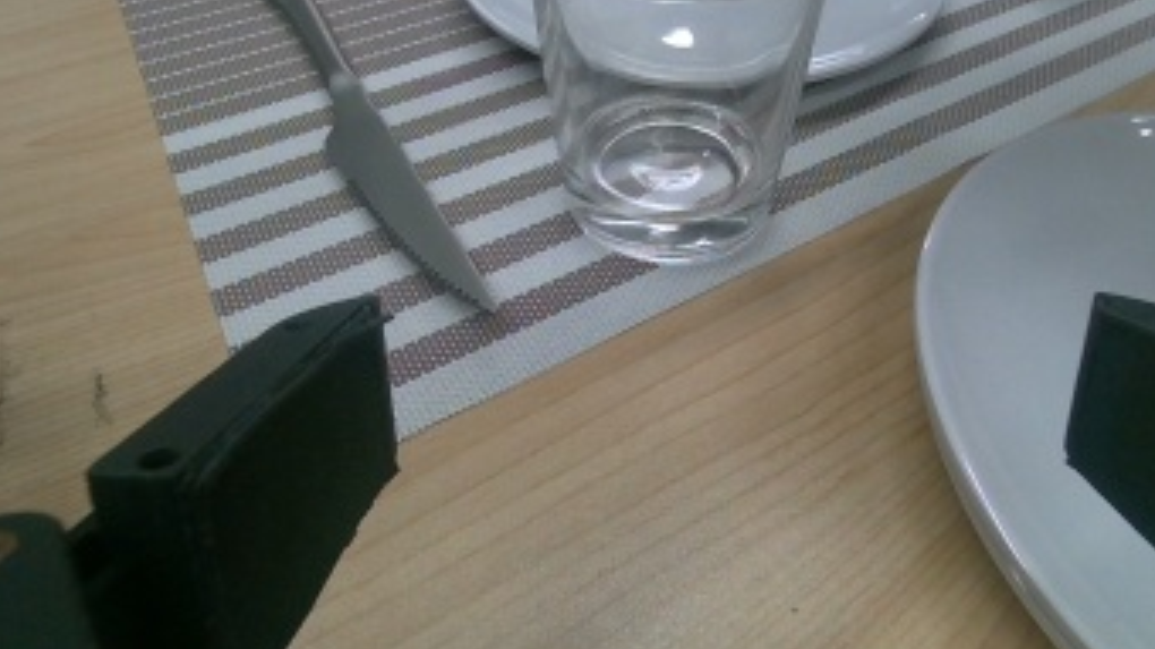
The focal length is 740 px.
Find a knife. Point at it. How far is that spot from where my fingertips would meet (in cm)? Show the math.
Where the fingertips would meet: pixel (713, 329), depth ≈ 11.4 cm
Knife: pixel (365, 154), depth ≈ 23.3 cm
Forward = object depth - fingertip depth = 23.3 - 11.4 = 11.9 cm
Right of the fingertips ≈ -10.0 cm
Down from the fingertips ≈ -4.7 cm
Distance = sqrt(forward^2 + right^2 + down^2) = sqrt(11.9^2 + (-10.0)^2 + (-4.7)^2) = 16.2 cm
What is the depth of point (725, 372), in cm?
18.8
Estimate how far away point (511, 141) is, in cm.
24.6
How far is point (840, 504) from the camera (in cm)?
16.6
